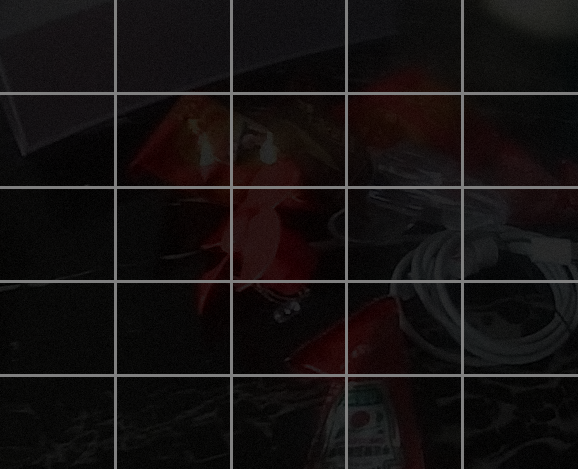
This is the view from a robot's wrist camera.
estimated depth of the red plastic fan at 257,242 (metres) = 0.148
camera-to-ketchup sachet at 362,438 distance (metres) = 0.134
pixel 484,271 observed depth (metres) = 0.189
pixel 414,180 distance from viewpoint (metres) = 0.175
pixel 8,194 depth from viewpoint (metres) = 0.195
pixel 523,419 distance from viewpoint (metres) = 0.151
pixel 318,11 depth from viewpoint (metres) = 0.256
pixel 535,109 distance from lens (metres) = 0.269
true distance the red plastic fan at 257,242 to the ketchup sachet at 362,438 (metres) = 0.062
